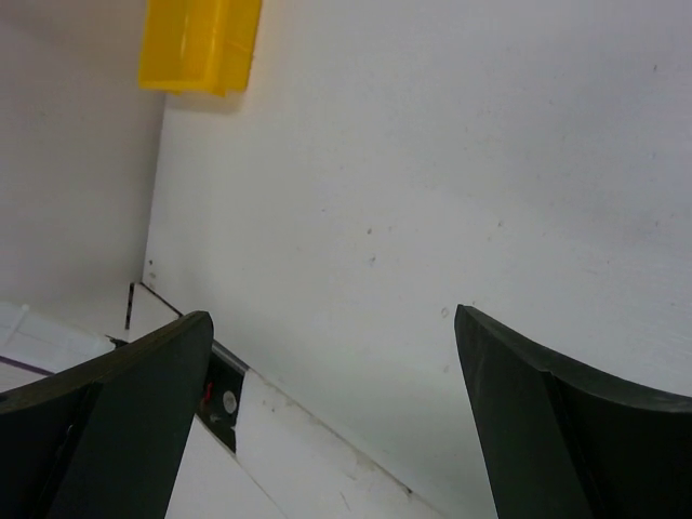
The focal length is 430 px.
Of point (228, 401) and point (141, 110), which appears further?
point (141, 110)

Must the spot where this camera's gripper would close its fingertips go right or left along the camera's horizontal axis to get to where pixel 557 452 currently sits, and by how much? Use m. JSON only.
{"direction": "right", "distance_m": 0.044}

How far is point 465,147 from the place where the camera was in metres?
0.337

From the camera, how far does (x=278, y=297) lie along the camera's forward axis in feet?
1.641

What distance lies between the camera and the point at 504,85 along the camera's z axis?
0.315 meters

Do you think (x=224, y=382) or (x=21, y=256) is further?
(x=21, y=256)

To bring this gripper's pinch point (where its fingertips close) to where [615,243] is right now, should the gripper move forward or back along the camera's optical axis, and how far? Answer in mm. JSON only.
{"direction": "forward", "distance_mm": 114}

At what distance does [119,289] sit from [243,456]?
43.8 centimetres

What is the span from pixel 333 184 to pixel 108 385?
0.371 m

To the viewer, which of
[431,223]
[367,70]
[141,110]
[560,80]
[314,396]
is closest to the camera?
[560,80]

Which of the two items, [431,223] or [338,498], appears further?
[338,498]

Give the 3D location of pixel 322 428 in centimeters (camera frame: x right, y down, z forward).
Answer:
(-2.6, 17.2, 44.2)

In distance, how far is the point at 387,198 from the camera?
0.390 metres

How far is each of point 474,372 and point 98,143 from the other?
786 mm

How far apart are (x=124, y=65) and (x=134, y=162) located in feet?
0.532

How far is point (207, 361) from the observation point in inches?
5.61

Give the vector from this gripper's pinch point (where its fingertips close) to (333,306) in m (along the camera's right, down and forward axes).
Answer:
(-0.010, 0.025, 0.287)

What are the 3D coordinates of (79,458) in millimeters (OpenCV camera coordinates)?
(-48, 35, 76)

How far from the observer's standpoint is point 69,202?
2.332 feet

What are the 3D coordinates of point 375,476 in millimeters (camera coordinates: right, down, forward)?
(25, 196, 391)

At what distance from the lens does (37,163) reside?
668 millimetres

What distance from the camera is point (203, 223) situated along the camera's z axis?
0.632 metres

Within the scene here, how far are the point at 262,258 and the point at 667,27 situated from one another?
1.392ft

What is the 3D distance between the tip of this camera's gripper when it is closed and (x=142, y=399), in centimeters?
6.7

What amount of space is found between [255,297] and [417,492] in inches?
11.34

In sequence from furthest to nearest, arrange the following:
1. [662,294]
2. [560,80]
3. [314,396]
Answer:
[314,396], [560,80], [662,294]

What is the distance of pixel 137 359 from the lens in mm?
98
